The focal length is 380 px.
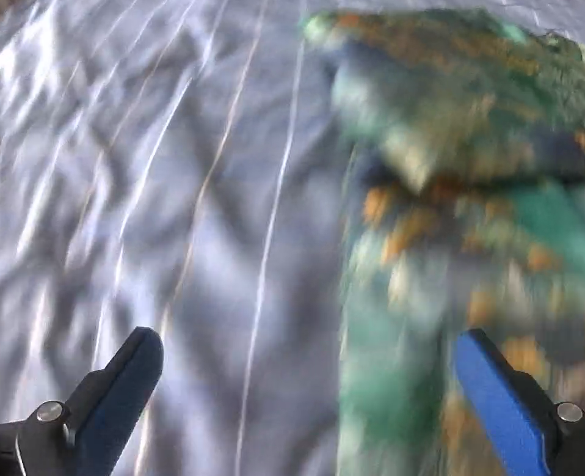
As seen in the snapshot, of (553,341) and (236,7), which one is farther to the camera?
(236,7)

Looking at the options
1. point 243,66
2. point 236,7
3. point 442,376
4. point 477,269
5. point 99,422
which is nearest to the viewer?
point 99,422

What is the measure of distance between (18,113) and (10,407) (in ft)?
0.936

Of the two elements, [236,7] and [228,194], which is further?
[236,7]

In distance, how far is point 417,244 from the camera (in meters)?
0.192

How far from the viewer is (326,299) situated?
0.668ft

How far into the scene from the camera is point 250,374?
0.592ft

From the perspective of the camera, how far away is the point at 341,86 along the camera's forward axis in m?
0.256

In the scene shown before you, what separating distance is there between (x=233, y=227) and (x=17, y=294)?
0.520 feet

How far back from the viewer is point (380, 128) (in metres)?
0.225

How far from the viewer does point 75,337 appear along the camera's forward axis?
0.190 m

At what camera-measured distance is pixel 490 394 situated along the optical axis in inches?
3.15

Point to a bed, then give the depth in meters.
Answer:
(126,128), 0.277 meters

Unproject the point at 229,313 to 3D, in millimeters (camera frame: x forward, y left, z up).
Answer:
(198, 34, -40)

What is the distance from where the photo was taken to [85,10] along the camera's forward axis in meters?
0.409

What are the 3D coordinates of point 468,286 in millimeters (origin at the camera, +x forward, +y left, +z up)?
(173, -87, -25)

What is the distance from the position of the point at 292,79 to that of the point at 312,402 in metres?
0.256

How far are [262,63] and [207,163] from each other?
0.430 ft
